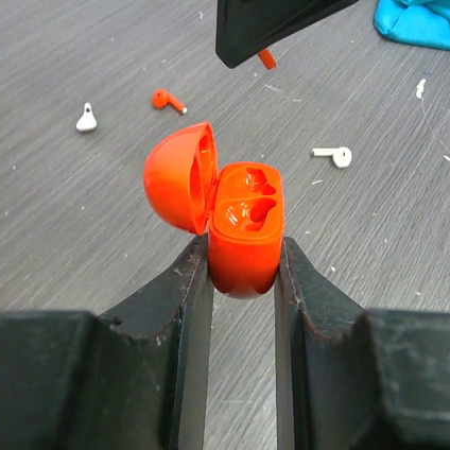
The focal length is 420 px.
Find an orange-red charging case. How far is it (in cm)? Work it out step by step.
Position in the image: (238, 201)
Edges: (171, 134), (277, 267)
Size in pixels = sqrt((277 - 171)^2 + (267 - 134)^2) = 170 px
Real size: about 4.7 cm
Distance = focal length * real size / size in pixels = 420 * 4.7 / 170 = 11.6 cm
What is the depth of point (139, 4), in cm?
46.1
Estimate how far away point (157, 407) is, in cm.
6.3
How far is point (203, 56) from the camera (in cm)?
41.8
